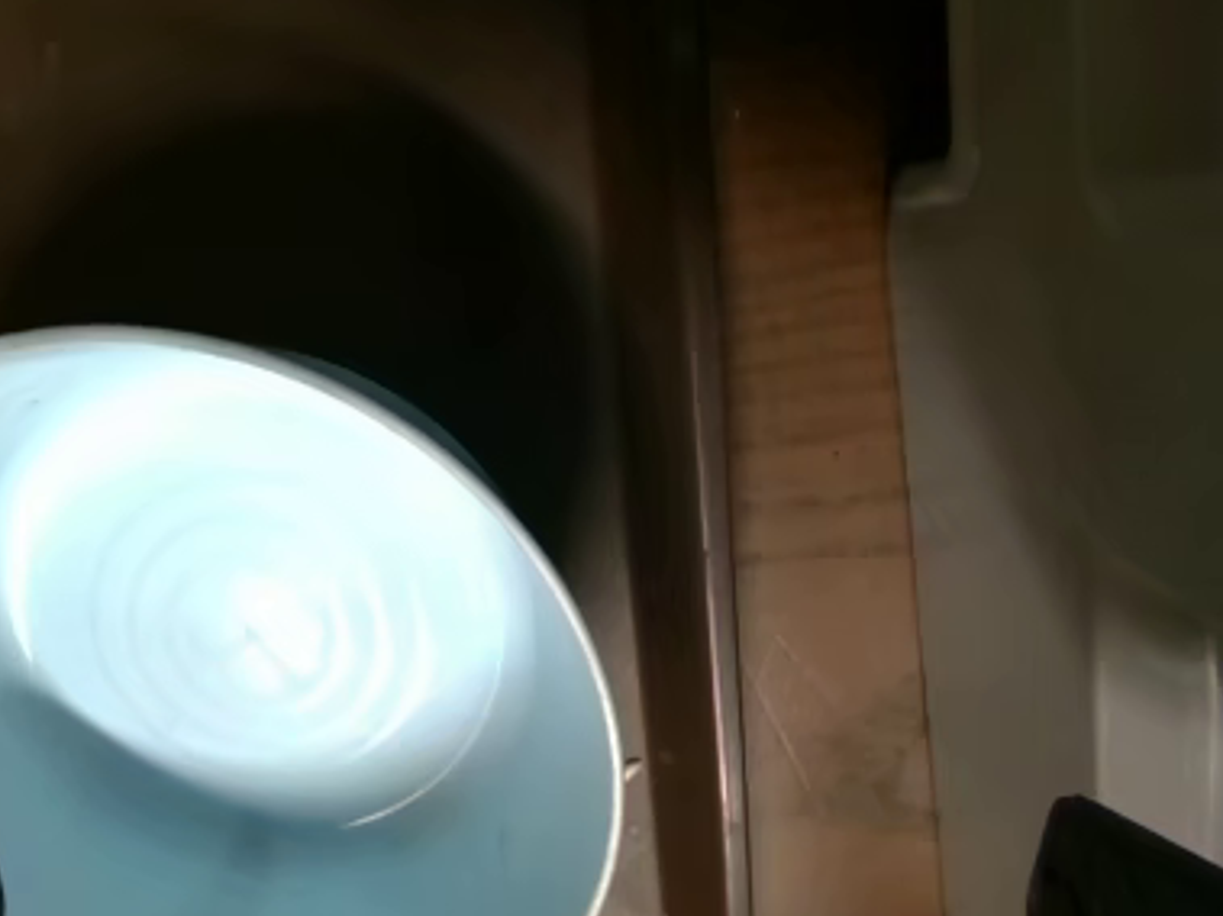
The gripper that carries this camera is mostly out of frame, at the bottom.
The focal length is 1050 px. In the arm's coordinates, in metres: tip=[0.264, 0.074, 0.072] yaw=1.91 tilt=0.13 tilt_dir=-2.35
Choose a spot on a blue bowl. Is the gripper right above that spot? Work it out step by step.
Blue bowl: at (304, 853)
Where the gripper would land: (521, 594)
Offset right in the picture ≈ -0.039 m
Offset up in the picture ≈ -0.052 m
Picture right, in the arm's axes = (cos(yaw), sin(yaw)) = (cos(1.91), sin(1.91)) = (-0.333, 0.943)
Picture up, in the arm's axes = (-sin(yaw), cos(yaw)) = (-0.943, -0.333)
Move = offset right × picture right + offset up × picture up = -0.039 × (-0.333, 0.943) + (-0.052) × (-0.943, -0.333) = (0.062, -0.019) m
New position = tip + move = (0.264, 0.074) + (0.062, -0.019) = (0.326, 0.055) m
Length of the move = √(0.062² + (-0.019)²) = 0.065 m
Lined up (within 0.02 m)? 0.065 ≥ 0.02, so no
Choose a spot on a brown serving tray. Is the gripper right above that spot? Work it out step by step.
Brown serving tray: at (327, 149)
Where the gripper would land: (521, 594)
Offset right in the picture ≈ -0.030 m
Offset up in the picture ≈ 0.067 m
Picture right, in the arm's axes = (cos(yaw), sin(yaw)) = (cos(1.91), sin(1.91)) = (-0.333, 0.943)
Picture up, in the arm's axes = (-sin(yaw), cos(yaw)) = (-0.943, -0.333)
Move = offset right × picture right + offset up × picture up = -0.030 × (-0.333, 0.943) + 0.067 × (-0.943, -0.333) = (-0.053, -0.051) m
New position = tip + move = (0.264, 0.074) + (-0.053, -0.051) = (0.211, 0.023) m
Length of the move = √((-0.053)² + (-0.051)²) = 0.074 m
Lined up (within 0.02 m)? 0.074 ≥ 0.02, so no
